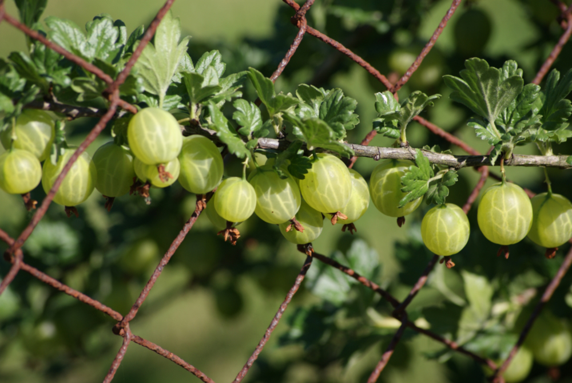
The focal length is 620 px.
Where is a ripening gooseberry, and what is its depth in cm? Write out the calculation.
Location: (504, 213)
Opposite edges: (504, 245), (505, 182)
Apparent size = sqrt((505 - 504)**2 + (245 - 182)**2) = 63 px
True size ~ 1.9 cm
Distance from the camera = focal length * true size / apparent size = 620 * 1.9 / 63 = 18.7 cm
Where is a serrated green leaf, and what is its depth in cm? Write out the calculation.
Location: (162, 56)
Opposite edges: (151, 92), (171, 12)
Apparent size = sqrt((171 - 151)**2 + (92 - 12)**2) = 82 px
True size ~ 2.2 cm
Distance from the camera = focal length * true size / apparent size = 620 * 2.2 / 82 = 16.6 cm
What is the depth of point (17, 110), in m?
0.15
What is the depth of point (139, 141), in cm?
15.5
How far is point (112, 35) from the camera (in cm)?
16.8
